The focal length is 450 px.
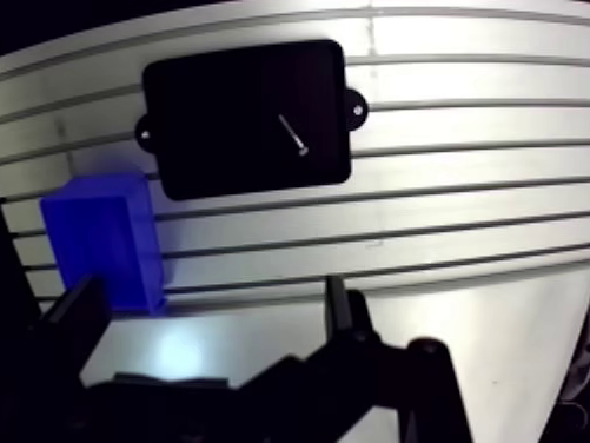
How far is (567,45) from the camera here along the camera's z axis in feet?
1.38

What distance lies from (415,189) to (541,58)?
21.8 cm

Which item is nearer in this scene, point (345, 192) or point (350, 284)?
point (345, 192)

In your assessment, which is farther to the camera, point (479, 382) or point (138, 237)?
point (479, 382)

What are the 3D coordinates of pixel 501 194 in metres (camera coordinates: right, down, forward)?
(0.246, -0.033, 0.501)

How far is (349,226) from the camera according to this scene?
513 mm

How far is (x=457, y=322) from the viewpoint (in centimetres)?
56.3

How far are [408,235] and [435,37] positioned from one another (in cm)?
22.9

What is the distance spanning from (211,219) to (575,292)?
0.51 meters

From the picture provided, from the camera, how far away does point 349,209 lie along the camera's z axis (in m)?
0.51

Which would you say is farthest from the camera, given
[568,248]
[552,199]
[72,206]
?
[568,248]

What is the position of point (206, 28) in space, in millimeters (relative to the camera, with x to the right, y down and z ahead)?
(-89, -196, 422)

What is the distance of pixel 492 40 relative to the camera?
42.3 centimetres

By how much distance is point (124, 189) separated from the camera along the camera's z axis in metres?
0.42

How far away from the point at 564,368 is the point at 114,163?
0.72 m

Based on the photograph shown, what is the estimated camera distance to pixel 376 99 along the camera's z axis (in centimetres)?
45.1

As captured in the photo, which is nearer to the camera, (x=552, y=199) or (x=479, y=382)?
(x=552, y=199)

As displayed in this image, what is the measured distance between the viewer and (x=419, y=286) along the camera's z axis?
0.55 meters

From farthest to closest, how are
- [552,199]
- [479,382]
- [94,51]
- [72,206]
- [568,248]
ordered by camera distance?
[479,382]
[568,248]
[552,199]
[72,206]
[94,51]

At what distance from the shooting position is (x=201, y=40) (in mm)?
421

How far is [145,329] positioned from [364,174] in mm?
337

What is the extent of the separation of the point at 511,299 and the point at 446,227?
14.9cm

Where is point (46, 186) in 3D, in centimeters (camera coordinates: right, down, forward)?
(-29.6, -4.3, 47.9)
